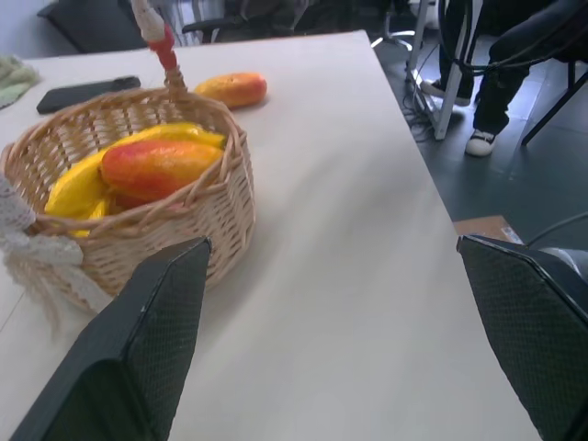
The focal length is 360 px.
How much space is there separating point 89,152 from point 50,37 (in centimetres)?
74.2

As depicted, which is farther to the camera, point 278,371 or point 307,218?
point 307,218

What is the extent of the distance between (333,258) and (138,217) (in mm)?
170

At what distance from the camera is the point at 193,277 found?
88 millimetres

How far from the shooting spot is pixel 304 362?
0.253m

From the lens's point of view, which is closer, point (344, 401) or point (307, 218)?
point (344, 401)

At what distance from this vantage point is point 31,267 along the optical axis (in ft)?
0.780

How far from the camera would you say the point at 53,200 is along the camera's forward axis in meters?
0.267

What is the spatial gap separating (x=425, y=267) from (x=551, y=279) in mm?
248

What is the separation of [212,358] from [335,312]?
97 millimetres

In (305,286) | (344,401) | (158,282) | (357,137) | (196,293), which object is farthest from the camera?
(357,137)

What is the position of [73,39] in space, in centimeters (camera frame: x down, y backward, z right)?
(-43.8, -86.5, -52.9)

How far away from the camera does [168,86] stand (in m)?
0.345

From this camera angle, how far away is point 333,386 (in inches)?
9.45

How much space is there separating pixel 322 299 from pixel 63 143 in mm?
269

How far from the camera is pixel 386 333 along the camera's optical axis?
265mm

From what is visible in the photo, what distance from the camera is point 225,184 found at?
24.4cm

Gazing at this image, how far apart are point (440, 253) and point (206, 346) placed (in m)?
0.211

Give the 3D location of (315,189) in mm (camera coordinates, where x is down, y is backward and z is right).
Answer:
(-33, -389, 25)

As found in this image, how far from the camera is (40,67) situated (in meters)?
0.750

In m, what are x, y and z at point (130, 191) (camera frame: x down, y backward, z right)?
(-0.023, -0.288, -0.129)

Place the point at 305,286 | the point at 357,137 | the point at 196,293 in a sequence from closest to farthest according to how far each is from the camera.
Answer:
the point at 196,293
the point at 305,286
the point at 357,137

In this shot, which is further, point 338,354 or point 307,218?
point 307,218
